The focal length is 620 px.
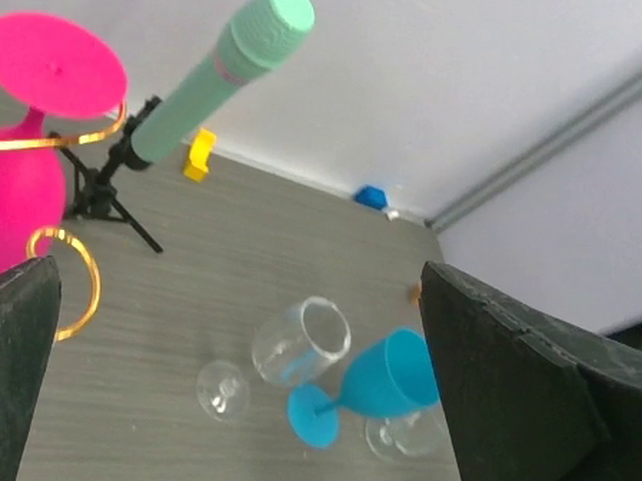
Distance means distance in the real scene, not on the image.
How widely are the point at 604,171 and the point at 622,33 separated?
20.2 centimetres

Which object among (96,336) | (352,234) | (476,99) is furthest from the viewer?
(352,234)

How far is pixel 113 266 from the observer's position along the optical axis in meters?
0.67

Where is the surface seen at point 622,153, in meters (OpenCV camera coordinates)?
(0.432, -0.128, 0.941)

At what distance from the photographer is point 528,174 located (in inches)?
41.51

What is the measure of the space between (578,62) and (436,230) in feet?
1.26

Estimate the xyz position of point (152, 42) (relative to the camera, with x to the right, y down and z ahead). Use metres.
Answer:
(-0.205, -0.241, 0.719)

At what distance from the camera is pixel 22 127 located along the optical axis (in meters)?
0.32

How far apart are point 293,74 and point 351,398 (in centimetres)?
41.7

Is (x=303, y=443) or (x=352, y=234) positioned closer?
(x=303, y=443)

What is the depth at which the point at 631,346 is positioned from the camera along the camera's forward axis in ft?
1.79

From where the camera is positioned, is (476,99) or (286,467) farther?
(476,99)

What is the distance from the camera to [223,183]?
849mm

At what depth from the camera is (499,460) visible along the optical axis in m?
0.11

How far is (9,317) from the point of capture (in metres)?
0.12

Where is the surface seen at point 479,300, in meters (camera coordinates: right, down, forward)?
(0.030, 0.011, 0.123)

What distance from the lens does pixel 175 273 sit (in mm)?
716

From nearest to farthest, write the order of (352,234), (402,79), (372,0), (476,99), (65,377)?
(65,377)
(372,0)
(402,79)
(476,99)
(352,234)

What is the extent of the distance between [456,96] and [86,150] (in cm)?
52.4

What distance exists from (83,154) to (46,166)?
39.4cm

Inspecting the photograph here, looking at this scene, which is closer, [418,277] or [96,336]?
[96,336]

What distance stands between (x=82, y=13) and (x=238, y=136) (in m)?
0.29

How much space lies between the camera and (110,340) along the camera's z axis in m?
0.62
